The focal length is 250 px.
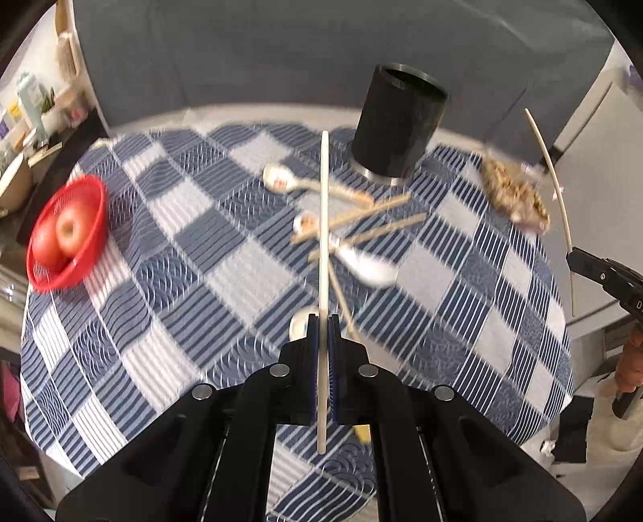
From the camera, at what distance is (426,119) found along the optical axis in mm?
243

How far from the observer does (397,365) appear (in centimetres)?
24.0

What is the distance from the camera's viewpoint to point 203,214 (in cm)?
28.5

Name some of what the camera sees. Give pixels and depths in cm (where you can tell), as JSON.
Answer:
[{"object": "snack bag", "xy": [515, 192], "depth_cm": 35.9}, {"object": "red basket", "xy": [86, 196]}, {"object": "checked tablecloth", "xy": [168, 304], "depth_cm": 23.1}, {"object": "black holder", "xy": [398, 126], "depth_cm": 25.9}, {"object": "pale chopstick", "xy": [323, 225], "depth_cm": 13.9}]

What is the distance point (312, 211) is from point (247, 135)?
0.193 m

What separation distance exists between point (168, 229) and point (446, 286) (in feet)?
1.196

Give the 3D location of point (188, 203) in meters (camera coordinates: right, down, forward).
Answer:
(-0.175, -0.076, 0.289)

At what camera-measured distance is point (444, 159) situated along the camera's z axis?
0.418 meters

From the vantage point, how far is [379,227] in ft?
1.033

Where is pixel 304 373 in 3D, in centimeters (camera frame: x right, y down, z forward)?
(-0.6, 3.9, 7.9)

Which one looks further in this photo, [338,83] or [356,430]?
[338,83]

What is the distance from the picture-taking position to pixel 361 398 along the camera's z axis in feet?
0.226

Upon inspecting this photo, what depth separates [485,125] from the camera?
419mm

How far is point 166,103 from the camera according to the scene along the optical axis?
1.166ft

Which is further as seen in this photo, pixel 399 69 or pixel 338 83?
pixel 338 83

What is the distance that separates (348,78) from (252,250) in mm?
357

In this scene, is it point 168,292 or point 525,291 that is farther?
point 525,291
